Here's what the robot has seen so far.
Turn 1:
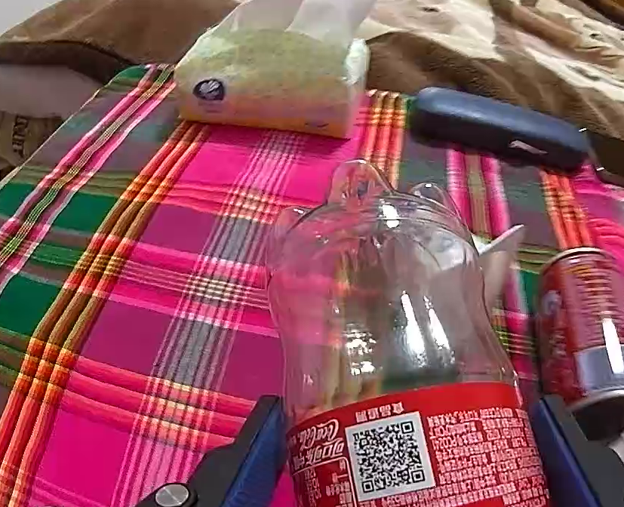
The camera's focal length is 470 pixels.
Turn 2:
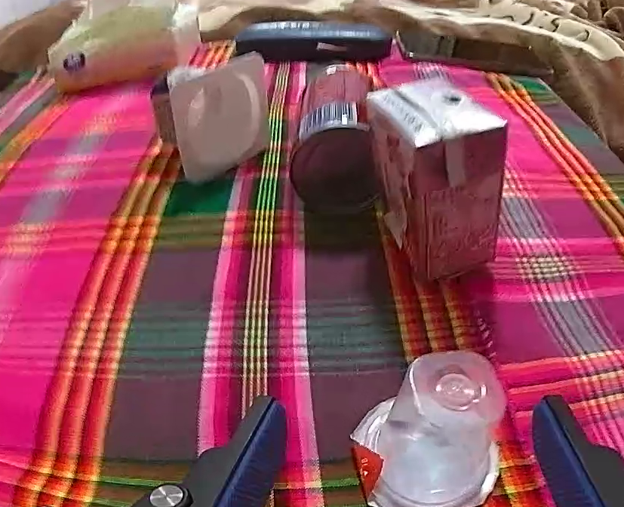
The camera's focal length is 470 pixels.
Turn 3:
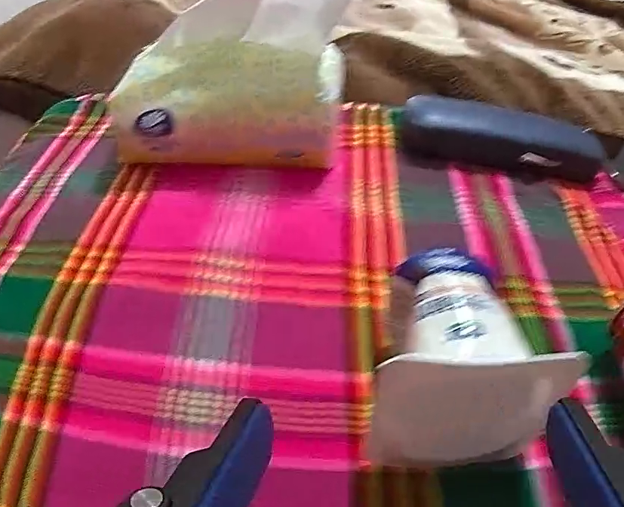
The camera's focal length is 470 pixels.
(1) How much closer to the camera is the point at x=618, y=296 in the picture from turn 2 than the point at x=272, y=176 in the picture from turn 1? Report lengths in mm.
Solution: 116 mm
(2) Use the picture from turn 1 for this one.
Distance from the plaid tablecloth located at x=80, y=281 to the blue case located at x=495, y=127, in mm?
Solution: 303 mm
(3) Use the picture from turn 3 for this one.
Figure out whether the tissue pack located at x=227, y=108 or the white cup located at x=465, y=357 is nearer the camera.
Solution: the white cup
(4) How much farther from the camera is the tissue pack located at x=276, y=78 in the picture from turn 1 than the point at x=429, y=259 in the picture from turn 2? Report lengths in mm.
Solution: 131 mm
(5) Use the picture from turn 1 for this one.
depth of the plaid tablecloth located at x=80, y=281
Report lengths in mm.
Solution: 228 mm
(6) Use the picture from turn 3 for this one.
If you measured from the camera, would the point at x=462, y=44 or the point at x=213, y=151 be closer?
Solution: the point at x=213, y=151
